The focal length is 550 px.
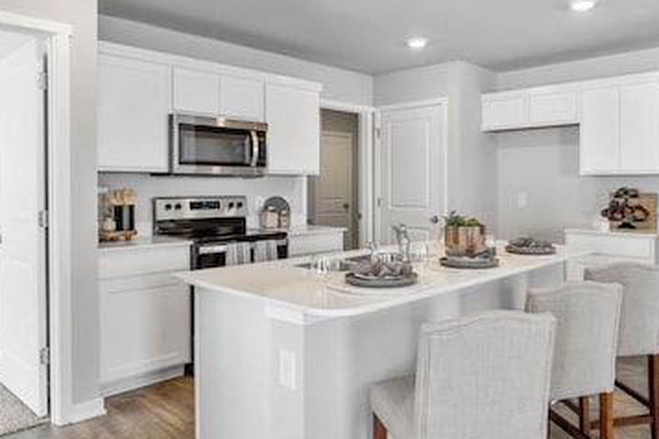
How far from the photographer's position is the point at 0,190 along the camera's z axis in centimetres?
382

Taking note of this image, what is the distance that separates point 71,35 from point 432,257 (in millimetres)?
2293

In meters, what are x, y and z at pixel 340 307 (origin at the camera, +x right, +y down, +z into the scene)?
(0.04, 0.26, 1.68)

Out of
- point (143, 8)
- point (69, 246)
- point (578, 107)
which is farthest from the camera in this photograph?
point (578, 107)

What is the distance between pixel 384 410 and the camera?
1.89 m

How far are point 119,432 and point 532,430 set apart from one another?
2238 millimetres

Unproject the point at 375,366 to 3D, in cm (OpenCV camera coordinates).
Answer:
(18, 55, 210)

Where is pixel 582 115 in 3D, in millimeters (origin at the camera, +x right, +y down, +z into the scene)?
(2233, -920, 4570)

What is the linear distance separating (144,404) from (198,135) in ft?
6.02

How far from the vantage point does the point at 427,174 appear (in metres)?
5.34

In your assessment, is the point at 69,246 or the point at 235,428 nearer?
the point at 235,428

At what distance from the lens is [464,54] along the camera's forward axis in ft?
15.8

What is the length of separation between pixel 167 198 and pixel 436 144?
2.50m

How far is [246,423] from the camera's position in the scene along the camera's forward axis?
2.18 m

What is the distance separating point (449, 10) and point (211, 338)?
2638 millimetres

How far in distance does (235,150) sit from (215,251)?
879 millimetres

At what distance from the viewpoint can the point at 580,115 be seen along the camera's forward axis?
459 cm

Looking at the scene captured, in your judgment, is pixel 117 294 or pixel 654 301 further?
pixel 117 294

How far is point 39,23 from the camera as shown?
9.83ft

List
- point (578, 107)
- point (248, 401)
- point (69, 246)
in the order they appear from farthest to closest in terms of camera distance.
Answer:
point (578, 107), point (69, 246), point (248, 401)

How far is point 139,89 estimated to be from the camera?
3.81 m

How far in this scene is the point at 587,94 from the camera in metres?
4.52
